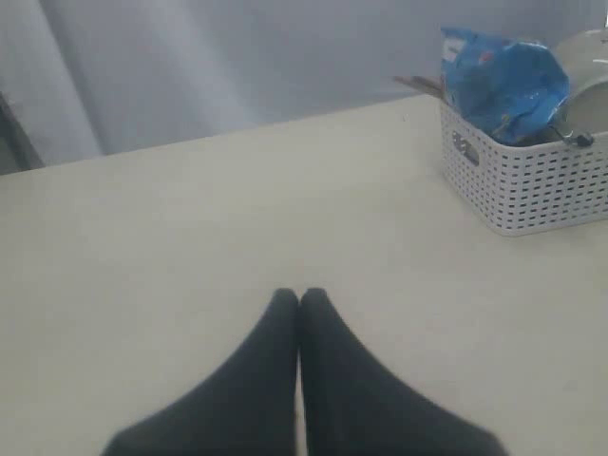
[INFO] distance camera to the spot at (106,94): 32.0 in.
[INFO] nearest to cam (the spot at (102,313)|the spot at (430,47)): The spot at (102,313).
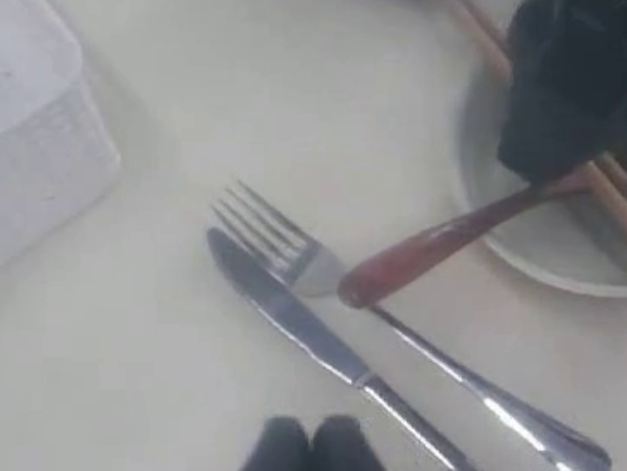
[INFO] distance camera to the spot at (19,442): 14.7 in.
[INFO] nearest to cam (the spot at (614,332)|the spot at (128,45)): The spot at (614,332).
